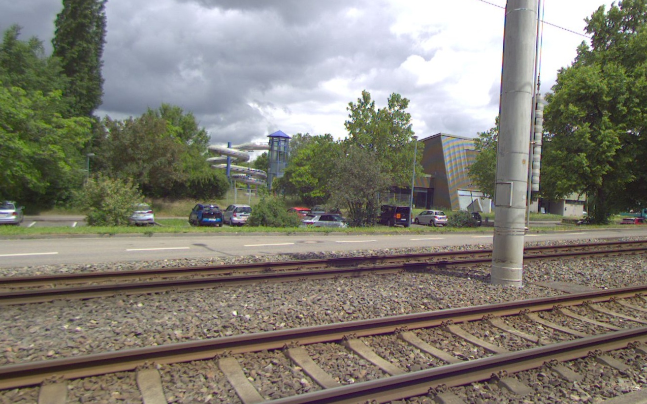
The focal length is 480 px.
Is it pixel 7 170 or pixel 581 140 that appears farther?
pixel 581 140

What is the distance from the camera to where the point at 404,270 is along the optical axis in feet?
27.1

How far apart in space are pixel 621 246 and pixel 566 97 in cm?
1588

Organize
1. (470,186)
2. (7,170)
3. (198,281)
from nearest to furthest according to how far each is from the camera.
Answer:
1. (198,281)
2. (7,170)
3. (470,186)

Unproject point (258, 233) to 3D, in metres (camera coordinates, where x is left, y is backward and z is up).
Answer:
(2.14, -16.74, -1.04)

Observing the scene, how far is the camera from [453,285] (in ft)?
23.8

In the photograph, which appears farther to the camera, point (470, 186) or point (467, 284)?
point (470, 186)

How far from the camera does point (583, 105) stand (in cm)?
2488

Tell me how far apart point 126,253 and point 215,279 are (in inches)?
178

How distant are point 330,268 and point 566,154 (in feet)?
71.4

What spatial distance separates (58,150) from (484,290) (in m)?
20.7

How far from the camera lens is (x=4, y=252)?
11483 millimetres

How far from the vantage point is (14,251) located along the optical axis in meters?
11.6

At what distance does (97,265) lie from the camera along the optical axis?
869 cm

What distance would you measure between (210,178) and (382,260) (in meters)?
41.7

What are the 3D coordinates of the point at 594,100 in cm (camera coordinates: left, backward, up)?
(-1520, -2573, 552)

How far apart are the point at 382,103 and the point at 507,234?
115ft

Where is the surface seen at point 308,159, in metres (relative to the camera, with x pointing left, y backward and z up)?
(1.21, -43.73, 3.68)

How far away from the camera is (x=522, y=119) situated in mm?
7699

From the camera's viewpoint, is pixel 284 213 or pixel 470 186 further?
pixel 470 186

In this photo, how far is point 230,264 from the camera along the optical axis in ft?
29.3

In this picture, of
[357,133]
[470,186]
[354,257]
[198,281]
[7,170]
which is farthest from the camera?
[470,186]

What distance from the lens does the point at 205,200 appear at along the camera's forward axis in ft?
145
